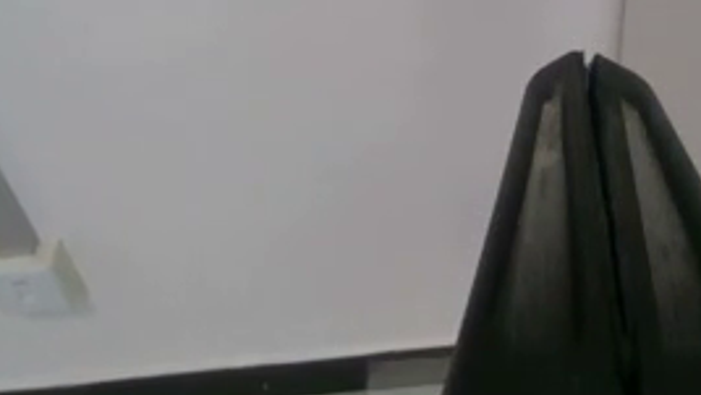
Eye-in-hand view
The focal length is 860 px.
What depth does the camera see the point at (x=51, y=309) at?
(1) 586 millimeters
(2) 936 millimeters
(2) 936 millimeters
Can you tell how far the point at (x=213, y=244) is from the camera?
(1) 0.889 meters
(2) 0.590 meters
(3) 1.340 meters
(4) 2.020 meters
(1) 0.889 meters
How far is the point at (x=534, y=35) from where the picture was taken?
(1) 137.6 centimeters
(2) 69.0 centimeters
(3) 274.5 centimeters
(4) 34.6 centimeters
(2) 69.0 centimeters
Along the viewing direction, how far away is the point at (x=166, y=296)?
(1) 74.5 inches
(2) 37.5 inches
(2) 37.5 inches
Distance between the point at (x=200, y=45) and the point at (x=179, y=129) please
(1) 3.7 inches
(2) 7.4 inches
(1) 3.7 inches
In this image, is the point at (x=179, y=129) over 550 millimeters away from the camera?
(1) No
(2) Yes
(2) Yes
